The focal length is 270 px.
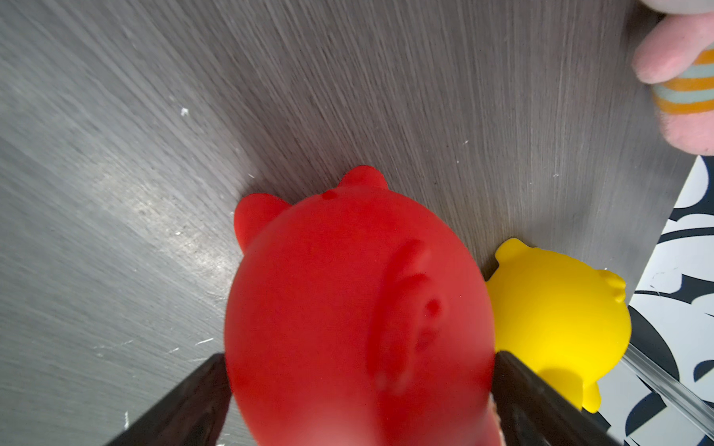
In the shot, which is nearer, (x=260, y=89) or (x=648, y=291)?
(x=260, y=89)

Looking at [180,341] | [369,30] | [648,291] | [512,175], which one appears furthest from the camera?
[648,291]

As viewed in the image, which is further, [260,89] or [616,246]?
[616,246]

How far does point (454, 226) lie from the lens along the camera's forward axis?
209mm

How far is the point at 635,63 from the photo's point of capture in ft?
0.501

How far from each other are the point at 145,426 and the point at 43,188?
0.102m

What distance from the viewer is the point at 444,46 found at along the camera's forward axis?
0.440 feet

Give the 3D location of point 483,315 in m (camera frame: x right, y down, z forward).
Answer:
(0.042, 0.028, 0.088)

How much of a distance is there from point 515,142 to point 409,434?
0.185 m

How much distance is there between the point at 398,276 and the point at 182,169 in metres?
0.107

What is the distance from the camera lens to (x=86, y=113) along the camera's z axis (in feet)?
0.320

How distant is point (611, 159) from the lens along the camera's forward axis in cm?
24.4

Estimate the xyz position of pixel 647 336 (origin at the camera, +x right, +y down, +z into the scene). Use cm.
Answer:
(63.1, 23.2, 58.4)

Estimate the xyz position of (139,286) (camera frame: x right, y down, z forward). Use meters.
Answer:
(-0.114, 0.031, 0.139)

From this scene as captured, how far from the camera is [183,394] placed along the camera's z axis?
74 mm

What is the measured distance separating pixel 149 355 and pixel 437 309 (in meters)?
0.181

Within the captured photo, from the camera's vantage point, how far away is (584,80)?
0.183m

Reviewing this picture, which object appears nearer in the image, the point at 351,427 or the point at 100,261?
the point at 351,427

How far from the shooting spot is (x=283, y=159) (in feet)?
0.437

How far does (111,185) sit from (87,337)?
3.46 inches

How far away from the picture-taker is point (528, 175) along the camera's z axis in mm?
211

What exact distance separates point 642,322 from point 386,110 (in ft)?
2.540

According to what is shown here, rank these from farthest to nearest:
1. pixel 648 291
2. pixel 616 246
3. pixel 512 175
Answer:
pixel 648 291 → pixel 616 246 → pixel 512 175
